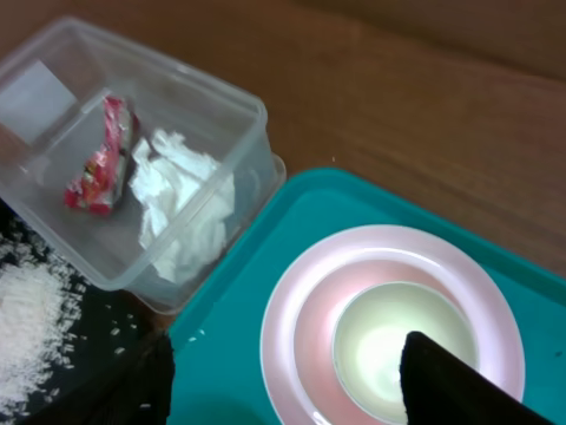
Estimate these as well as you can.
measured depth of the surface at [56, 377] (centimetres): 34.4
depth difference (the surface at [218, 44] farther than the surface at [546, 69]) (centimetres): 15.4
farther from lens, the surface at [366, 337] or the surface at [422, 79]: surface at [422, 79]
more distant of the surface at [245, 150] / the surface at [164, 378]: surface at [245, 150]
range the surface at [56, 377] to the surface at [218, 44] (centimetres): 44.5
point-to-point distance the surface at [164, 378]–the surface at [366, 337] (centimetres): 21.5
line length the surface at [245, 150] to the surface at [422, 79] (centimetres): 24.8
